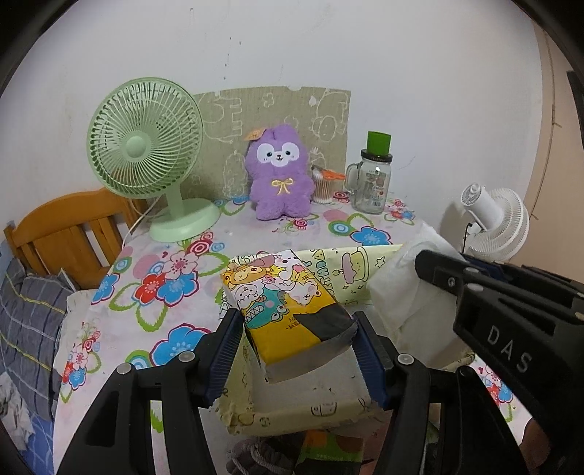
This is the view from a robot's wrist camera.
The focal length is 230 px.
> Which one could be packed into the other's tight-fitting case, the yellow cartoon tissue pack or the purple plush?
the yellow cartoon tissue pack
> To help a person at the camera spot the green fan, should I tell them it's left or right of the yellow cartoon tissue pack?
left
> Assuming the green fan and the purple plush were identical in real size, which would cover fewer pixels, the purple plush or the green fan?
the purple plush
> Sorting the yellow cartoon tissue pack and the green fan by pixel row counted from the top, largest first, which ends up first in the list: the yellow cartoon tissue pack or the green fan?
the yellow cartoon tissue pack
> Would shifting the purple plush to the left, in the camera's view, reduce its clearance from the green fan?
yes
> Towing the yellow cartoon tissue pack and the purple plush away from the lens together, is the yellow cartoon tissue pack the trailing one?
yes
